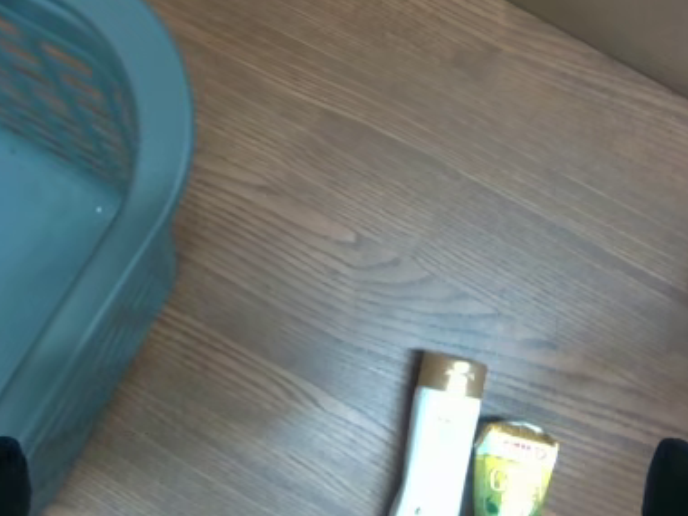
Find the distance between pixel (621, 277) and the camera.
About 49.4 centimeters from the camera.

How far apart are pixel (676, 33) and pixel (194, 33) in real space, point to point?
That's roughly 39.2 centimeters.

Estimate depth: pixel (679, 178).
Its depth is about 51.3 centimeters.

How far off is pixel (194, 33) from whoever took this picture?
Roughly 49.2 centimeters from the viewpoint.

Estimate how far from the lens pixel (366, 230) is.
The depth is 47.9 centimeters.

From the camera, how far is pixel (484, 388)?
45.2 centimeters or so.

